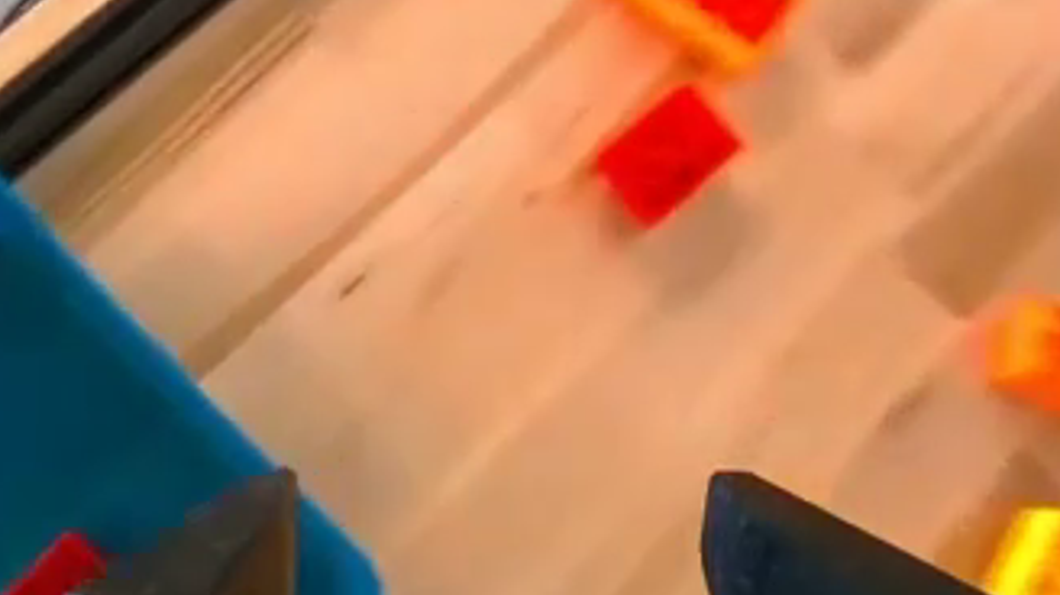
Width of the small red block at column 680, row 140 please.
Just about 3.2 centimetres.

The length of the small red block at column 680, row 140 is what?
Roughly 4.7 centimetres at its longest.

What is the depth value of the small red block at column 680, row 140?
Approximately 36.8 centimetres.

